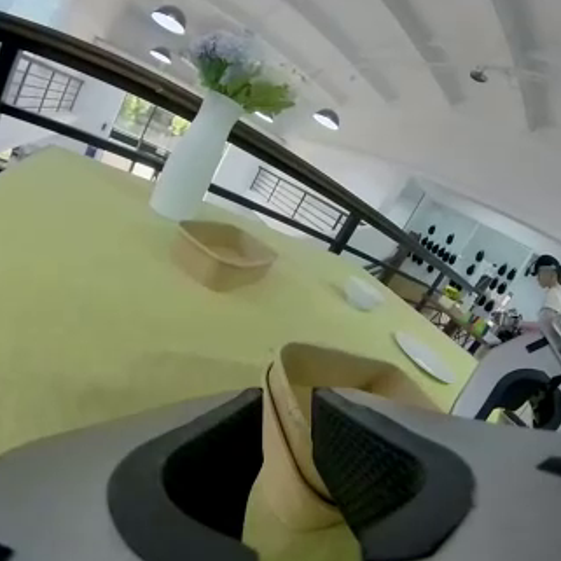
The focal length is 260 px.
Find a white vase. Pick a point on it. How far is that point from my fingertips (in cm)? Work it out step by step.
Where the fingertips would meet: pixel (308, 380), depth ≈ 11.0 cm
White vase: pixel (189, 168), depth ≈ 44.2 cm
Forward = object depth − fingertip depth = 44.2 − 11.0 = 33.2 cm
Right of the fingertips ≈ -18.9 cm
Down from the fingertips ≈ -21.6 cm
Total distance = √(forward² + right² + down²) = √(33.2² + (-18.9)² + (-21.6)²) = 43.9 cm
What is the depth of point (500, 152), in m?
3.380
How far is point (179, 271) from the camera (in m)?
0.317
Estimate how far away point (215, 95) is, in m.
0.403
